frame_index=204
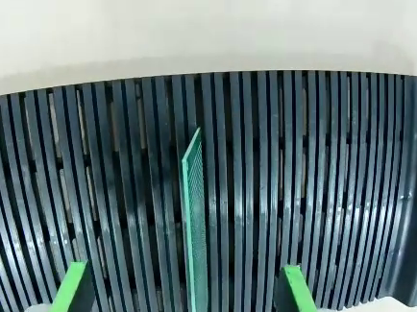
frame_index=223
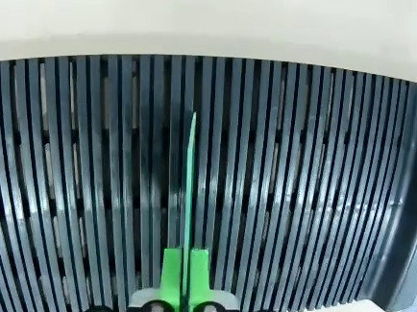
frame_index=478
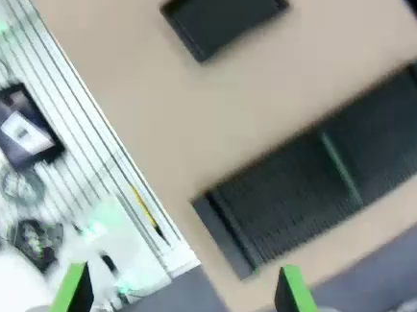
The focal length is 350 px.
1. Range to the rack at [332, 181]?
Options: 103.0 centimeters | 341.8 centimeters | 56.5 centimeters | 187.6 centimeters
56.5 centimeters
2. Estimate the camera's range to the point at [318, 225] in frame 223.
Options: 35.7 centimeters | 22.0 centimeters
22.0 centimeters
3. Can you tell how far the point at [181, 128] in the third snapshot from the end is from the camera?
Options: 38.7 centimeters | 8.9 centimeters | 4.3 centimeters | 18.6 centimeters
18.6 centimeters
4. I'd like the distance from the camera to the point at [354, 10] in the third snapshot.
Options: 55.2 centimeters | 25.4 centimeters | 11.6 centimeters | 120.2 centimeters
55.2 centimeters
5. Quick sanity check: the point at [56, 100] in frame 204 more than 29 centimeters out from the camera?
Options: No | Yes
No
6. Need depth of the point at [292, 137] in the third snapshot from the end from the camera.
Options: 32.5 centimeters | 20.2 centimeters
20.2 centimeters
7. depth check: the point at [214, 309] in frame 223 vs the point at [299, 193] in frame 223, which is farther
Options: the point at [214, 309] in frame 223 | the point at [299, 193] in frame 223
the point at [299, 193] in frame 223
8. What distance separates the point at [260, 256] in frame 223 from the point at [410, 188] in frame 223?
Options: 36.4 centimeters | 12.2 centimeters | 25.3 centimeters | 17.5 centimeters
12.2 centimeters
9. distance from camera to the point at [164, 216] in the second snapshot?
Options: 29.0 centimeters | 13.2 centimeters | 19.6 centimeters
19.6 centimeters
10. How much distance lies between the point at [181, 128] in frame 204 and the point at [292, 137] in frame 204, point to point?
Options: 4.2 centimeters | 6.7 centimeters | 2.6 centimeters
6.7 centimeters
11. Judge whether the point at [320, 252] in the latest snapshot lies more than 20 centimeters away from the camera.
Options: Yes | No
Yes
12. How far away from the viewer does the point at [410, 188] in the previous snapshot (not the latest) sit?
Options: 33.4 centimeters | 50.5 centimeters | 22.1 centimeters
22.1 centimeters
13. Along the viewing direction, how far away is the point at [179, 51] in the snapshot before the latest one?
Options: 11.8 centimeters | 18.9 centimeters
18.9 centimeters
